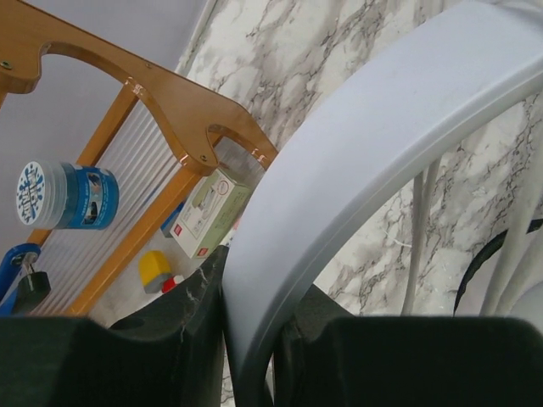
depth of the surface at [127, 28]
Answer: 49.8 cm
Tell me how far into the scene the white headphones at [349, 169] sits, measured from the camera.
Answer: 7.0 cm
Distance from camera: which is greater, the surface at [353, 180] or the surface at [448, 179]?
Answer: The surface at [448, 179]
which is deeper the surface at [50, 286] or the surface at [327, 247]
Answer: The surface at [50, 286]
